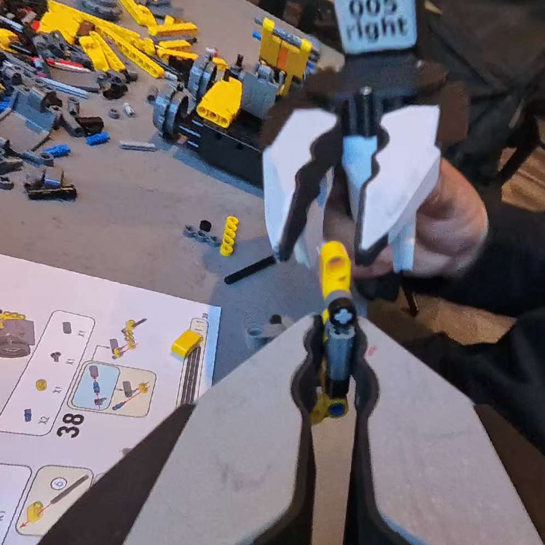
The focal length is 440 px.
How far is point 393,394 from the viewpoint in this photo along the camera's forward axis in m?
0.091

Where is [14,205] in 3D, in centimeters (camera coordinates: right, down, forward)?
(-13.7, -3.1, 27.9)

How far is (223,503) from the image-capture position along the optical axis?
69mm

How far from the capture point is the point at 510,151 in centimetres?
271.7

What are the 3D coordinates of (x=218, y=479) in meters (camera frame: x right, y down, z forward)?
(-0.009, 0.037, 0.074)

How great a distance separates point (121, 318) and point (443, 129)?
0.176m

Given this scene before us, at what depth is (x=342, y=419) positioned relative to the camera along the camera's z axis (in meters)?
0.231

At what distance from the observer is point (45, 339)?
0.216 meters

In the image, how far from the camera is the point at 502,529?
58mm

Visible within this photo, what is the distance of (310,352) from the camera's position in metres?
0.113

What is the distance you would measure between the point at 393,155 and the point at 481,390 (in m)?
0.166

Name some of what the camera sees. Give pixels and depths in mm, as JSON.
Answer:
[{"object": "axle", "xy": [336, 274], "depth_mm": 121}]

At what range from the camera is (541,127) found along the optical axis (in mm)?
1186
